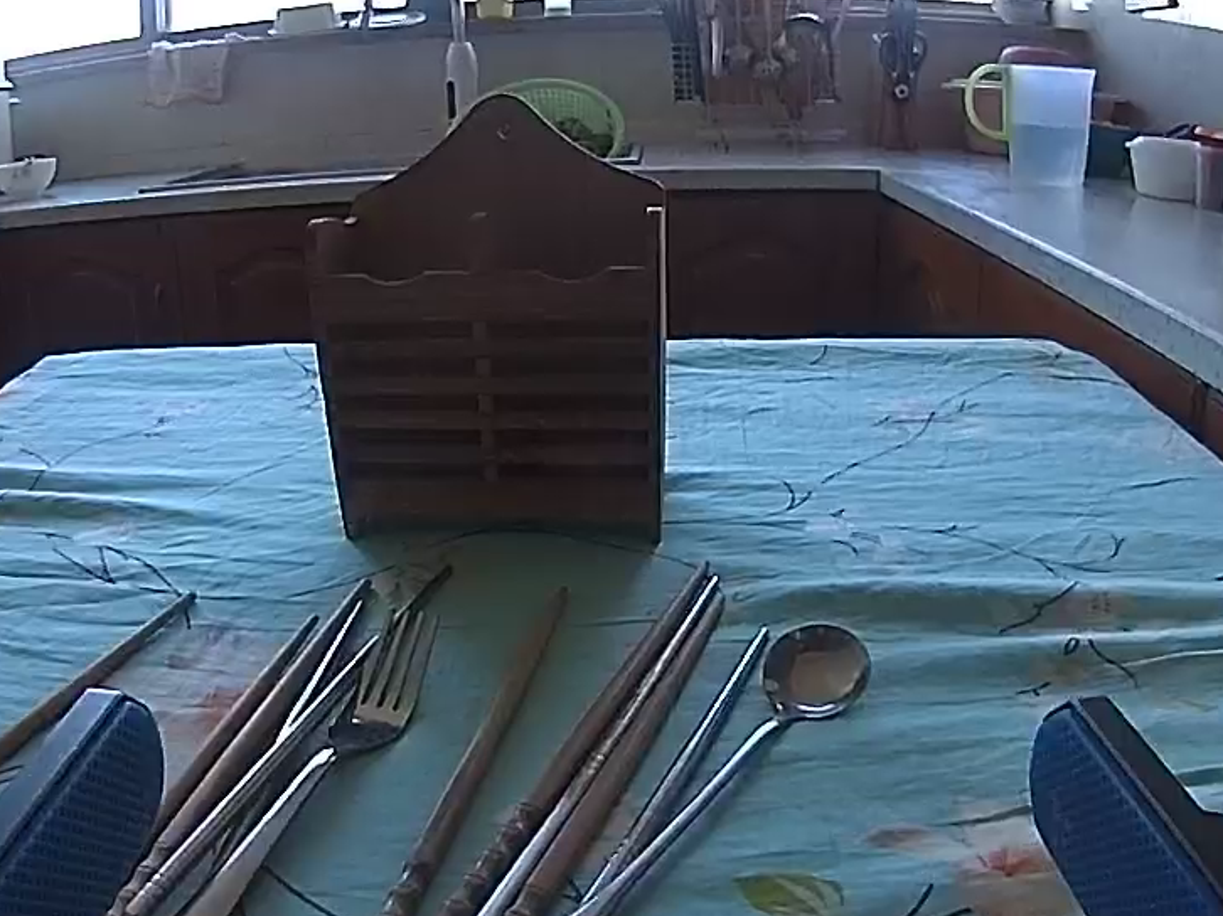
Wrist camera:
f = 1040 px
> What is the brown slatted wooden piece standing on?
A light blue tablecloth
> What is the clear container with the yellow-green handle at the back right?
It is a plastic pitcher.
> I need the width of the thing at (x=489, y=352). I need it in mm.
The width of the thing at (x=489, y=352) is 136 mm.
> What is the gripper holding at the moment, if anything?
Nothing
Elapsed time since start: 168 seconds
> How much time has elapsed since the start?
168 seconds have elapsed since the start.
